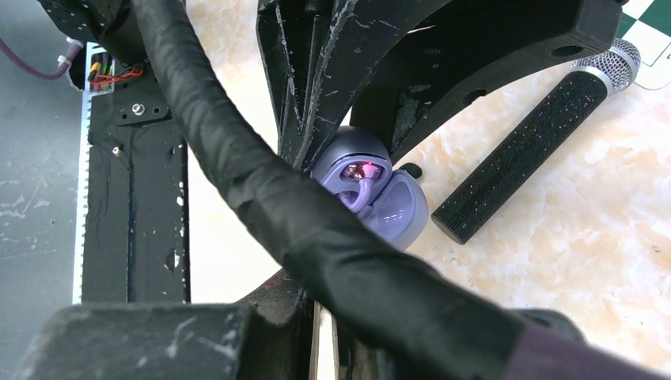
In this picture, the black microphone seen at column 602, row 74 is left of the gripper or right?
1. left
2. right

2

Determine the axial distance between the fingertips and the black microphone seen at column 602, row 74.
1. 0.185 metres
2. 0.092 metres
3. 0.371 metres

1

